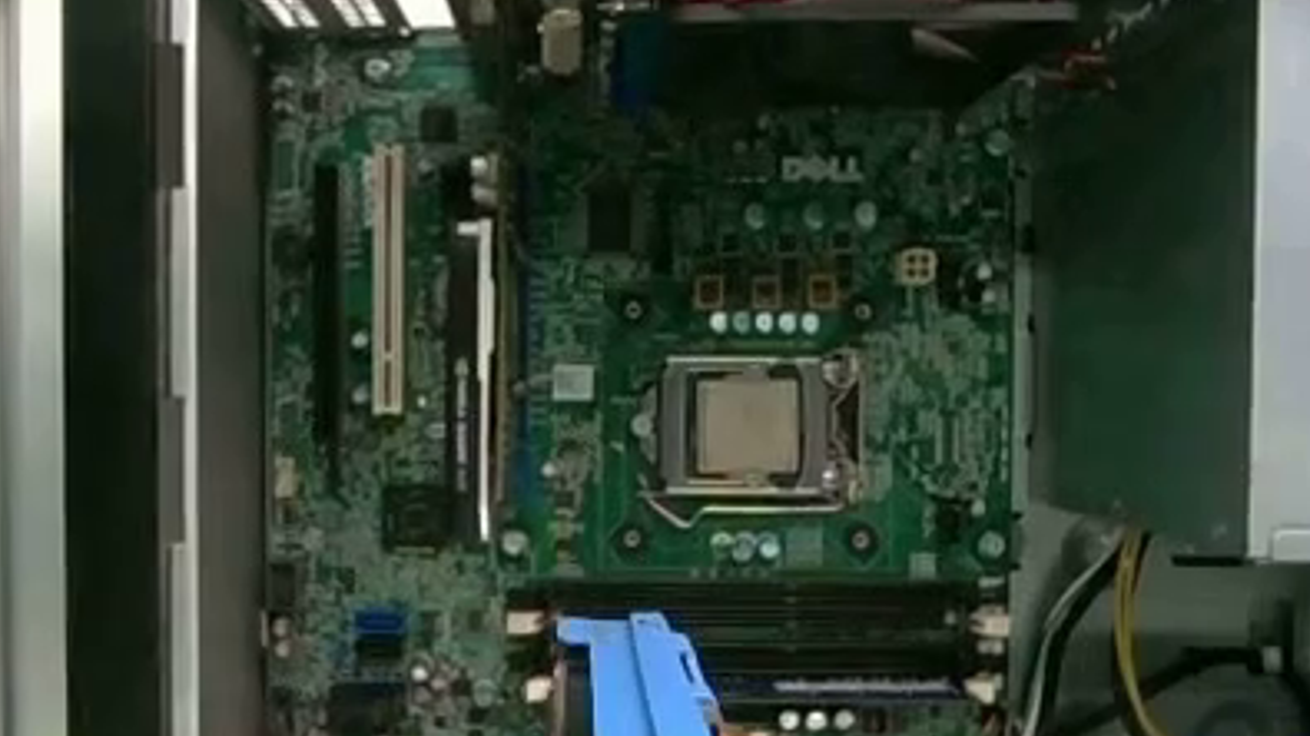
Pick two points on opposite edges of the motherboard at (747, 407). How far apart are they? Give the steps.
Actual size ~ 24.3 cm
Edge pixels: (270, 407), (1013, 407)
Size in pixels = 1013 - 270 = 743 px
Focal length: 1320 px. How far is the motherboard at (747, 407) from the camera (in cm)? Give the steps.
Distance = focal length * actual size / size in pixels = 1320 * 24.3 / 743 = 43.2 cm
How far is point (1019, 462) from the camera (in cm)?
43.7
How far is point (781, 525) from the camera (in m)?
0.431
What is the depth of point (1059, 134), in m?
0.410
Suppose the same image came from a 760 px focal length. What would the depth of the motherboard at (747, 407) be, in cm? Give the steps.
Distance = focal length * actual size / size in pixels = 760 * 24.3 / 743 = 24.9 cm
